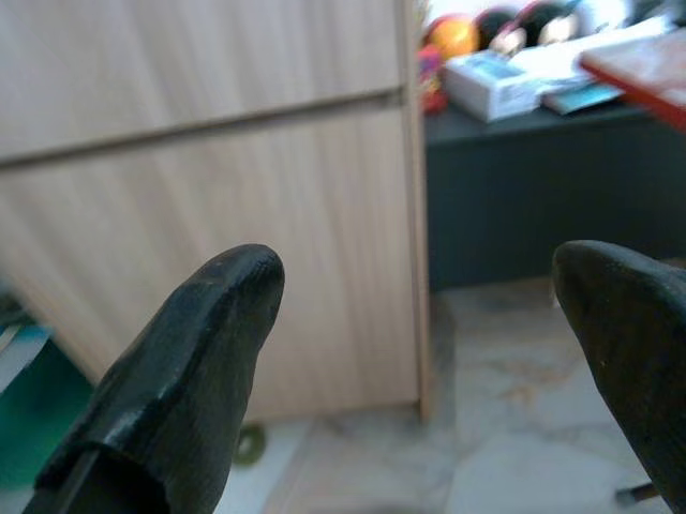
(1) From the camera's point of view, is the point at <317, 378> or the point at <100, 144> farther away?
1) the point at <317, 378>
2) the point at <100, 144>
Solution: 1
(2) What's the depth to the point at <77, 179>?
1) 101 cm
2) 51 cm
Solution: 2
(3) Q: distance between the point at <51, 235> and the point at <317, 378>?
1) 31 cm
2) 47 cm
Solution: 2
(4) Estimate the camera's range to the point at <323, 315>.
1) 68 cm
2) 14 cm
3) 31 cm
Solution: 1
